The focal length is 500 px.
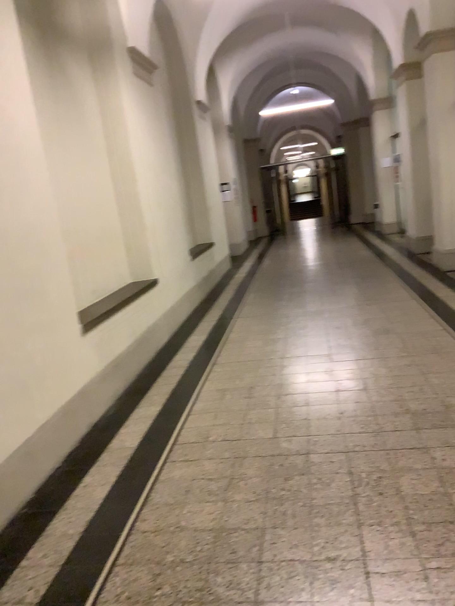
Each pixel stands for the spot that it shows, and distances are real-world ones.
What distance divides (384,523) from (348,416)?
1017 millimetres

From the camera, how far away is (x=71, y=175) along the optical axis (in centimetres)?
403

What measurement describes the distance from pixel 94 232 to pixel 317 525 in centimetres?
313

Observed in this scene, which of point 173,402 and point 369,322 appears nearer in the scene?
point 173,402

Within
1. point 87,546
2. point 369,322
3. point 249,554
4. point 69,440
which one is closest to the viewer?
point 249,554

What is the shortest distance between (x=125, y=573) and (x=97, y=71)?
443 cm

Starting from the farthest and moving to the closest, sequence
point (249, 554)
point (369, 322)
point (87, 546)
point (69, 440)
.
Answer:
1. point (369, 322)
2. point (69, 440)
3. point (87, 546)
4. point (249, 554)

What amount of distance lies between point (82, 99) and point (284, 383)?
2988 millimetres

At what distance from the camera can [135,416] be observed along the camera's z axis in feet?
11.6

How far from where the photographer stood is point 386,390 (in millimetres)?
3369

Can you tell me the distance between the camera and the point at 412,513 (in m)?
2.13

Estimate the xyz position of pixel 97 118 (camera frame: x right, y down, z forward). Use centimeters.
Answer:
(-121, -166, 471)

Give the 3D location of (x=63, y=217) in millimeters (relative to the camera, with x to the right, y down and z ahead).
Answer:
(-1193, -578, 3703)

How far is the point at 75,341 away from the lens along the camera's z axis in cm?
333

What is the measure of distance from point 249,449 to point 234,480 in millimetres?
311

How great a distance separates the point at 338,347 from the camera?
4348 millimetres

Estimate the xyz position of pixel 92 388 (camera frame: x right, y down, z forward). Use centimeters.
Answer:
(-93, 64, 349)

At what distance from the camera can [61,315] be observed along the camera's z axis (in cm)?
316

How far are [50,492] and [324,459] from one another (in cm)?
148

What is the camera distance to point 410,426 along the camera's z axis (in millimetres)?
2859

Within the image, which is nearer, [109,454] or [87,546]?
[87,546]

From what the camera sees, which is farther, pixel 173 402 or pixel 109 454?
pixel 173 402

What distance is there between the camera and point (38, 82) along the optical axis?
3.23 meters
